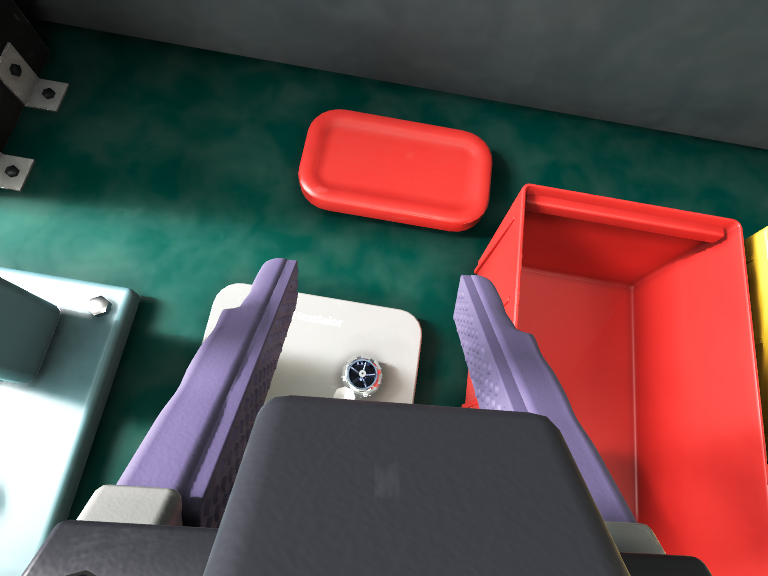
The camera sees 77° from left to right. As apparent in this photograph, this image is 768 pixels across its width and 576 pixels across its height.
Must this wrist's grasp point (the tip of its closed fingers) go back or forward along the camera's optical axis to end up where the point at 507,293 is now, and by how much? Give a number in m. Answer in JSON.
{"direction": "forward", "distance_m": 0.146}

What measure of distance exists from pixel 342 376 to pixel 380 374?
28mm

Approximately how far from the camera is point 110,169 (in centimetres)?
43.9

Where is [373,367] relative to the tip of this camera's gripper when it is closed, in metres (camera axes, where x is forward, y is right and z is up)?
(0.193, -0.006, -0.059)

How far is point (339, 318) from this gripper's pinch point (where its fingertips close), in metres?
0.227

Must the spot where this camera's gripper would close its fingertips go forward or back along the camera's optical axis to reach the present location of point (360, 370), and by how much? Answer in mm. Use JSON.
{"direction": "forward", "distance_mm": 188}

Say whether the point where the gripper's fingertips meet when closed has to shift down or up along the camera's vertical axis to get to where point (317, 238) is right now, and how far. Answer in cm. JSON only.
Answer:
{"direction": "up", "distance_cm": 4.4}

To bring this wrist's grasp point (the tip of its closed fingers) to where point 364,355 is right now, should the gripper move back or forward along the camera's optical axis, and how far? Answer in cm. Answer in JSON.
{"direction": "forward", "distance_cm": 21.5}

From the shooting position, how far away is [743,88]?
431mm

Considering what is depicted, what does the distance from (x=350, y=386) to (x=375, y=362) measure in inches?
1.02

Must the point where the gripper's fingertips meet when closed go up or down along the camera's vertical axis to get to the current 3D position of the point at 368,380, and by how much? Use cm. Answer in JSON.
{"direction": "down", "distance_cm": 7.0}

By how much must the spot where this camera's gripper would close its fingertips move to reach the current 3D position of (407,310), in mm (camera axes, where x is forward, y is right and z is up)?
(249, 22, -19)

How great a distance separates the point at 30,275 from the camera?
1.247 ft

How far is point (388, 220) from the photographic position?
0.432m

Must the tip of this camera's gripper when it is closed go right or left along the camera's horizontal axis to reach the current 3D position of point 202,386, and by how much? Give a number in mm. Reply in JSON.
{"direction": "left", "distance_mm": 35}

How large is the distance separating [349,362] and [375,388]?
0.027 m

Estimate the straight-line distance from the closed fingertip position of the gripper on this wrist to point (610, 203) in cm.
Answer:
22.6

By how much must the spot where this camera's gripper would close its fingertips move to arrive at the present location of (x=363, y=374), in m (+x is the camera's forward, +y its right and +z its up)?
(0.187, -0.013, -0.063)

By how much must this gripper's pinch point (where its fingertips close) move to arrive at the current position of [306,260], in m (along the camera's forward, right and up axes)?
(0.256, -0.066, 0.024)

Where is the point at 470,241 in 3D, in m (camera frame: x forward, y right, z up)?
(0.443, 0.079, 0.042)
